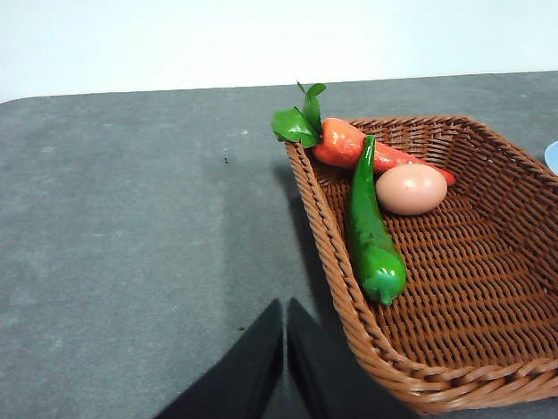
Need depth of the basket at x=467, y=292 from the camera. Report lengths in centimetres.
Roughly 28.0cm.
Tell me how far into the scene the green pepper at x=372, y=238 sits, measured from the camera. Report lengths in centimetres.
27.8cm, roughly.
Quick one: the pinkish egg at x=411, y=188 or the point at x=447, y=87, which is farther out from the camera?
The point at x=447, y=87.
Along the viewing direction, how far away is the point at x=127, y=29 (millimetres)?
Around 661mm.
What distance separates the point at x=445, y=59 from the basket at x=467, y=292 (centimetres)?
Best guess: 63.4cm.
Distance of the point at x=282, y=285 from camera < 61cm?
yes
